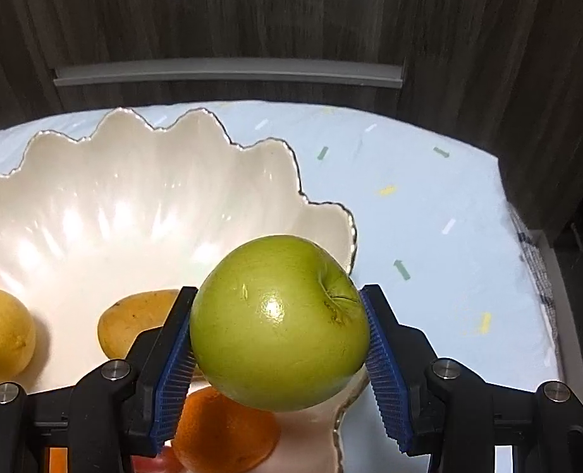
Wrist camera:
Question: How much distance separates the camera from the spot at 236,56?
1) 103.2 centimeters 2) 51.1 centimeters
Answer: 2

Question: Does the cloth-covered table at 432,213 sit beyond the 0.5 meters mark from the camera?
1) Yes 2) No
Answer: 2

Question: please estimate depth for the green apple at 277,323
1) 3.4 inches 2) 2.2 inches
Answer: 1

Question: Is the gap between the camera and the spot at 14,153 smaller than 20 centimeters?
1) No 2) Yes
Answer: 1

